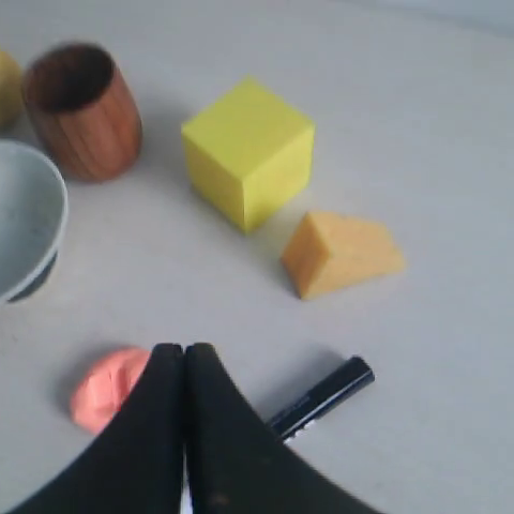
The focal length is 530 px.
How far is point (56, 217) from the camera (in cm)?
35.7
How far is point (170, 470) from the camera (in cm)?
7.0
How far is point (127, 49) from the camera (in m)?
0.48
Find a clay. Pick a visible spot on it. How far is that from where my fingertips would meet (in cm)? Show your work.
Where the fingertips would meet: pixel (185, 384), depth ≈ 12.0 cm
Clay: pixel (107, 387), depth ≈ 31.0 cm
Ahead = object depth − fingertip depth = 31.0 − 12.0 = 19.0 cm
Right of the fingertips ≈ -4.3 cm
Down from the fingertips ≈ 5.5 cm
Straight-line distance = √(ahead² + right² + down²) = √(19.0² + (-4.3)² + 5.5²) = 20.2 cm
